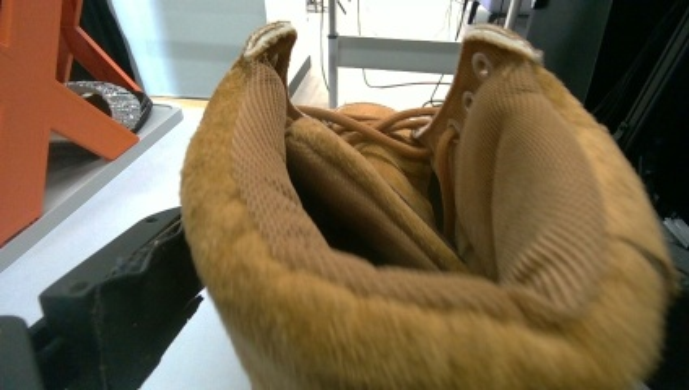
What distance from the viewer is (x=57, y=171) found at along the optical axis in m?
0.286

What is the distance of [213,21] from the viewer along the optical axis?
157.9cm

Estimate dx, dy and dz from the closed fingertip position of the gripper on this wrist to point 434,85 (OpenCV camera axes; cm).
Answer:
(53.7, -66.3, 200.8)

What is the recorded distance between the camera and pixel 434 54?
5.238ft

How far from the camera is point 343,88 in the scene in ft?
6.848

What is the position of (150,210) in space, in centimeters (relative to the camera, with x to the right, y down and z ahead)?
(-14.5, 1.2, 26.3)

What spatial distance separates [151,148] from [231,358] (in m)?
0.236

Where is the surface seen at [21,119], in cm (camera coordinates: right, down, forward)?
(-19.9, -4.6, 21.7)

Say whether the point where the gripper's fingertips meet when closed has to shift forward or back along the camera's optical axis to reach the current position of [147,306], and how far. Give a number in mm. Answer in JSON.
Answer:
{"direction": "back", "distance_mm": 42}

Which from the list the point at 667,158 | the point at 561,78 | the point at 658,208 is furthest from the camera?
the point at 561,78

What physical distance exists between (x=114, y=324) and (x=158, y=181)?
256 millimetres

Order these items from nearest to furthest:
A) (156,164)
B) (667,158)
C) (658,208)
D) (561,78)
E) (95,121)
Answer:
(95,121) < (156,164) < (667,158) < (658,208) < (561,78)

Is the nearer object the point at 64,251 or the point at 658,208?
the point at 64,251

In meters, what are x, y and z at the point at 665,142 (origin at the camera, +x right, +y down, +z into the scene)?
(0.849, -0.138, 0.926)

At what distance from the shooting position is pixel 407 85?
83.96 inches

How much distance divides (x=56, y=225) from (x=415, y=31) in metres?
1.988

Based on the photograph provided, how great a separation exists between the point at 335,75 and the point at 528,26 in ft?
2.934

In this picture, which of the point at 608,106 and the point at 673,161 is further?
the point at 608,106

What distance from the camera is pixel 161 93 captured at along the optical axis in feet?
6.017

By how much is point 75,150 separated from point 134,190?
7.9 cm

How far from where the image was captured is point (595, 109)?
4.008 ft

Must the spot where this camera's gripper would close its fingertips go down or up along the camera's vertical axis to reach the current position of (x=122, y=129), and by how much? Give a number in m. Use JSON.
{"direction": "up", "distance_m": 0.062}

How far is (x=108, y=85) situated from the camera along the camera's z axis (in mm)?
311

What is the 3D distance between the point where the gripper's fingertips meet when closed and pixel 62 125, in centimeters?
25.0

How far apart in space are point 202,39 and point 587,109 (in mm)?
1629

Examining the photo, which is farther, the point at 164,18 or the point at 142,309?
the point at 164,18

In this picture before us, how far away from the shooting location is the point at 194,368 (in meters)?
0.172
